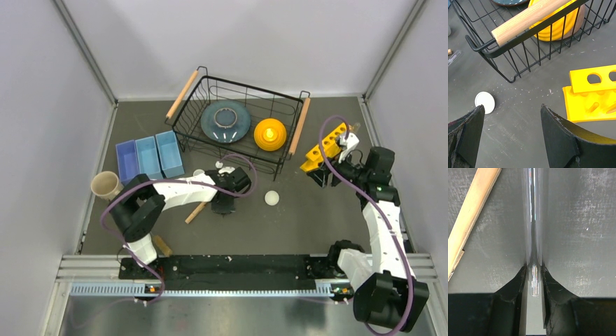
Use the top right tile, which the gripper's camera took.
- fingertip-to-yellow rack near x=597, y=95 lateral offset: Right by 6.6 inches.
